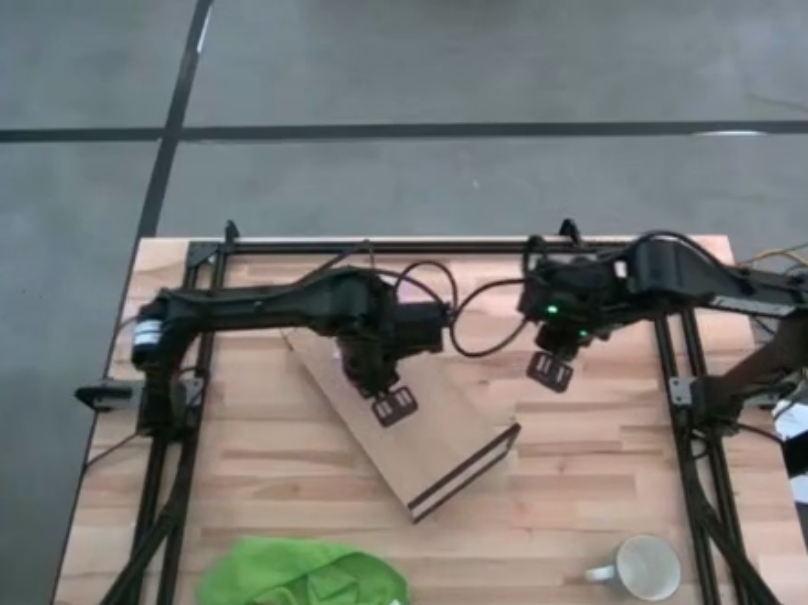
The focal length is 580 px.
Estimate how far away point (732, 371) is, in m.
0.85
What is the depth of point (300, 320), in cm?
64.2
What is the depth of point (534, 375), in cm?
72.1
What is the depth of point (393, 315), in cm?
67.9
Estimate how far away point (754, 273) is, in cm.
61.3
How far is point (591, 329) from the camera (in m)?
0.69
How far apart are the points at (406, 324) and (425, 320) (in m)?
0.02
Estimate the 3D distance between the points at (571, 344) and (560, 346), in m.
0.02
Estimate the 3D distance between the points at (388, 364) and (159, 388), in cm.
32.8
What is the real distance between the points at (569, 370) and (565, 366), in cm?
0.7
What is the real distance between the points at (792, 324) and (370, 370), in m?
0.52
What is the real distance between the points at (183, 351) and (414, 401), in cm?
28.7
